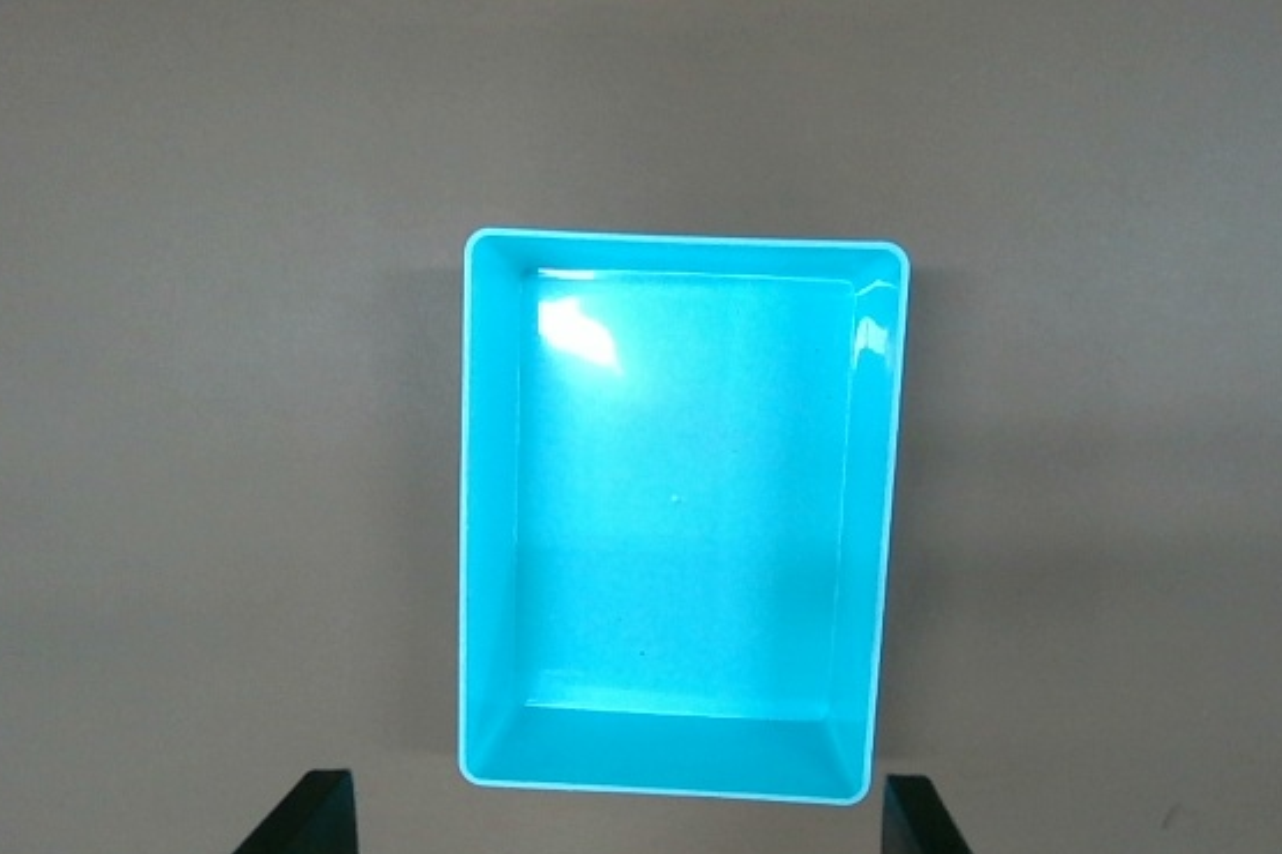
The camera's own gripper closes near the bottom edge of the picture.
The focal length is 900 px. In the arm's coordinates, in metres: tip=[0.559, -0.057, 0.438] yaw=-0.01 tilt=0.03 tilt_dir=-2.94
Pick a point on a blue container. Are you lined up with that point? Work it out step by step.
Blue container: pixel (680, 534)
Where the gripper would land: (677, 518)
Error right in the image ~ 0.002 m
Error up in the image ~ -0.011 m
Image right, in the arm's axes = (cos(yaw), sin(yaw)) = (cos(-0.01), sin(-0.01)) = (1.000, -0.010)
Image up, in the arm's axes = (-sin(yaw), cos(yaw)) = (0.010, 1.000)
Move = error right * image right + error up * image up = 0.002 * (1.000, -0.010) + (-0.011) * (0.010, 1.000) = (0.002, -0.011) m
Goal = tip + move = (0.559, -0.057) + (0.002, -0.011) = (0.561, -0.068) m
Length of the move = sqrt(0.002**2 + (-0.011)**2) = 0.011 m
Lined up (within 0.02 m)? 0.011 < 0.02, so yes
